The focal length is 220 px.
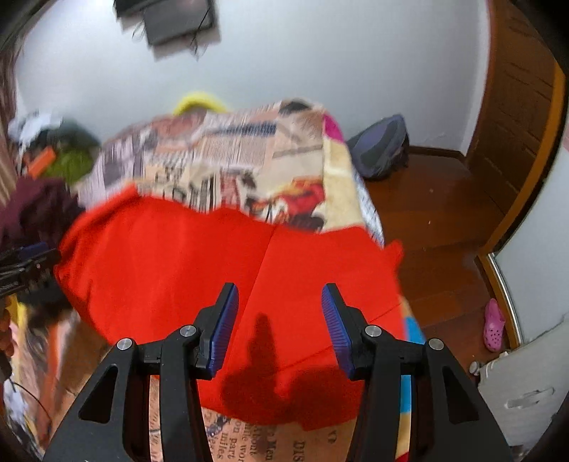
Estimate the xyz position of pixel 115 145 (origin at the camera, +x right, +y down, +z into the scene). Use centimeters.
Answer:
(-49.3, -26.8, 47.6)

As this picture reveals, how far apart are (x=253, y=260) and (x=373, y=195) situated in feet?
3.482

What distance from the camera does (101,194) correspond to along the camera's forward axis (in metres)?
0.419

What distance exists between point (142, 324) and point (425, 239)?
1.092m

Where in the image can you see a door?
(516,89)

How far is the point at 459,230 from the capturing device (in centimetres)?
86.8

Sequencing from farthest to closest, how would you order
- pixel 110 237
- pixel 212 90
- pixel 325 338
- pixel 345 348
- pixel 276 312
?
pixel 212 90, pixel 110 237, pixel 276 312, pixel 325 338, pixel 345 348

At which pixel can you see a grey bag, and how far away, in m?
[384, 145], 1.024 m

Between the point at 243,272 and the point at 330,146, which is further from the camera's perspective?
the point at 330,146

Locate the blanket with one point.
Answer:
(231, 156)

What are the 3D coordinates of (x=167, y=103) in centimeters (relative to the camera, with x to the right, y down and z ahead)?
(-66.2, -78.2, 99.8)

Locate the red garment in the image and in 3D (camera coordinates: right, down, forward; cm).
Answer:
[199, 256], at (-8.2, 2.2, 21.5)

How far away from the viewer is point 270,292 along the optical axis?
17.5 centimetres

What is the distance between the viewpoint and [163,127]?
535 mm

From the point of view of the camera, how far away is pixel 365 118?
1.170 meters

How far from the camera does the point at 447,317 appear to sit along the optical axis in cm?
62.1

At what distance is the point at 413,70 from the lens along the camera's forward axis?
86.1cm

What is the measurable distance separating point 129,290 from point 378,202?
1123 millimetres

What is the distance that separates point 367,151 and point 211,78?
0.964 metres

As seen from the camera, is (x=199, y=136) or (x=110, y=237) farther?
(x=199, y=136)

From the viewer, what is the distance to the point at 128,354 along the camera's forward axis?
5.6 centimetres

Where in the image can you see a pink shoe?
(494, 325)
